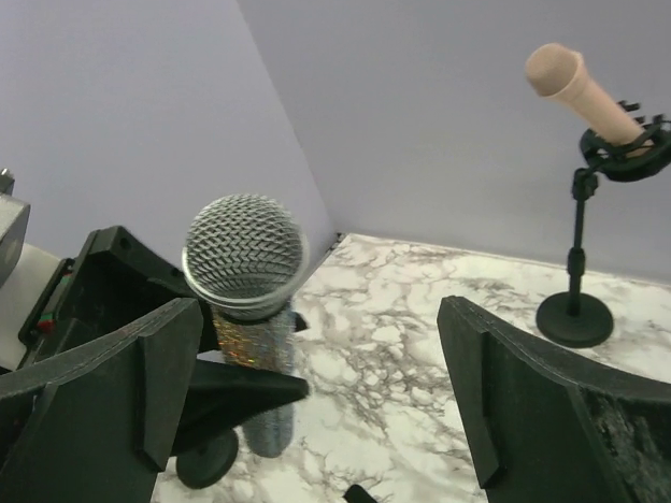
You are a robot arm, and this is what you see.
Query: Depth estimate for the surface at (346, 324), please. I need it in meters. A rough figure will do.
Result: 0.84 meters
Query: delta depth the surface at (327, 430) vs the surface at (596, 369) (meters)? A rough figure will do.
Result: 0.59 meters
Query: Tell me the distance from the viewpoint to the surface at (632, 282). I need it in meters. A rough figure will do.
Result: 0.70 meters
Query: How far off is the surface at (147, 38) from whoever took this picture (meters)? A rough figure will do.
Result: 0.68 meters
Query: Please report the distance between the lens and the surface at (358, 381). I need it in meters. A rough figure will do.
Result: 0.73 meters
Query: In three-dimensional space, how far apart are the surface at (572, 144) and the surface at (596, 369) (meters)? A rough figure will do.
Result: 0.66 meters
